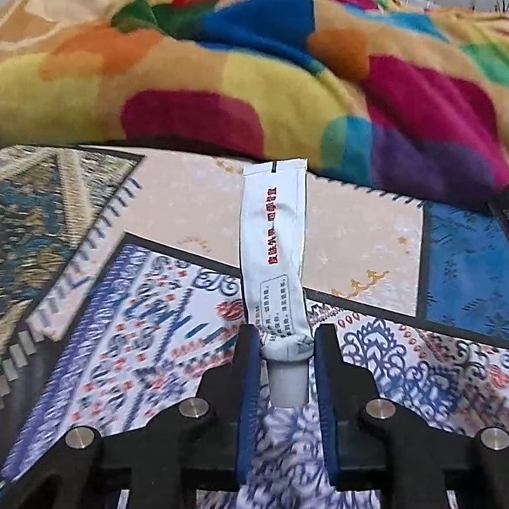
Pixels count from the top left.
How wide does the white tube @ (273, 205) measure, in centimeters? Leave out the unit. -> 2.2
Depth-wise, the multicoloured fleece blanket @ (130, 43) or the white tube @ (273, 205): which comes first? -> white tube
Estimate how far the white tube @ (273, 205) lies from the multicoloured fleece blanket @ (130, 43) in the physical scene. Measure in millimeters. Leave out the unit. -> 308
